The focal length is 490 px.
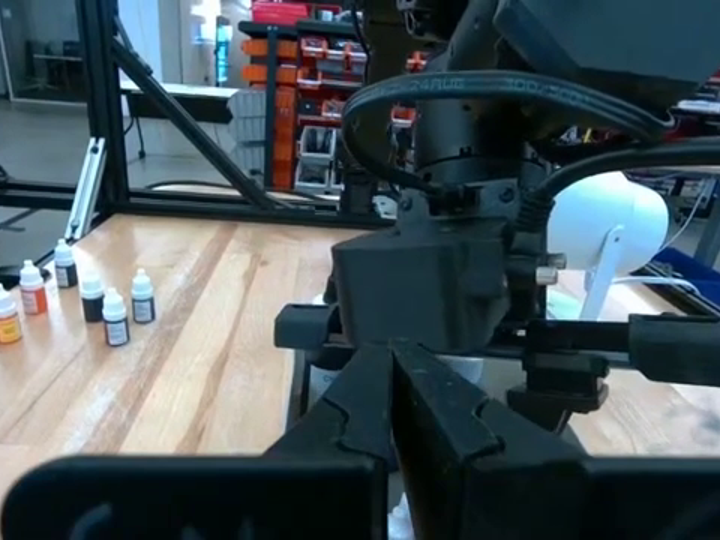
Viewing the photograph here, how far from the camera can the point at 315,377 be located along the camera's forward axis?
0.31 meters

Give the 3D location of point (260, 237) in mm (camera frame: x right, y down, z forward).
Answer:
(-138, -44, 663)

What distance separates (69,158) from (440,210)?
12.496ft

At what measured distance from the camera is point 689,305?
22.19 inches

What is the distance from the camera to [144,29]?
445.1 cm

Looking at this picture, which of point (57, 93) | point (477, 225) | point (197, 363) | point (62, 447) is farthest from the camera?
point (57, 93)

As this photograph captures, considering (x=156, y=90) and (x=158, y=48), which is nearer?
(x=156, y=90)

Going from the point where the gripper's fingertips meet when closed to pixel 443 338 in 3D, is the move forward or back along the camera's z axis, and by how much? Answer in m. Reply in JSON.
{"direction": "forward", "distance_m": 0.038}

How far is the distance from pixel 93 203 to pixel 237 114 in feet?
7.14

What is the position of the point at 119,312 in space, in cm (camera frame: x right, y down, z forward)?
(-19.6, 3.5, 38.6)

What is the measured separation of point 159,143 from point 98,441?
13.561 ft

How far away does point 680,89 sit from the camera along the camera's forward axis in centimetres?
13.1

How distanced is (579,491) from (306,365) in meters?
0.30

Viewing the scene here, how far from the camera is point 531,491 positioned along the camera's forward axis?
0.04 meters

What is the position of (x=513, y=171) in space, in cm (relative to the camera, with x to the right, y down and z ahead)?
(6.0, -3.8, 19.2)

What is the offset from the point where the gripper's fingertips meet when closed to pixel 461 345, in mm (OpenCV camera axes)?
(24, 4, 37)

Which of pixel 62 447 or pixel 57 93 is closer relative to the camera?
pixel 62 447

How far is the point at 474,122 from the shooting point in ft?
0.62

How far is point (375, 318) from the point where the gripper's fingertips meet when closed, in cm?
4.6

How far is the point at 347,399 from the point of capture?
0.07 meters

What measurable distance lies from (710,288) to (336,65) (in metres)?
2.15

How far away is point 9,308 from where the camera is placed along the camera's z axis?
1.234 ft

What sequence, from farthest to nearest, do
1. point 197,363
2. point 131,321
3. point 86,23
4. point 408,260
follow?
1. point 86,23
2. point 131,321
3. point 197,363
4. point 408,260

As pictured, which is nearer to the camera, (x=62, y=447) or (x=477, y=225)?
(x=477, y=225)

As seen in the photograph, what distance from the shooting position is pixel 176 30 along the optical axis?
4502 millimetres

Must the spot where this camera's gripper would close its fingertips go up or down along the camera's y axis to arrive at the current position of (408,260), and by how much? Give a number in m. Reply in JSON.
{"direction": "up", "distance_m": 0.022}

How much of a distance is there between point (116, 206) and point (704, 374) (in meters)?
0.72
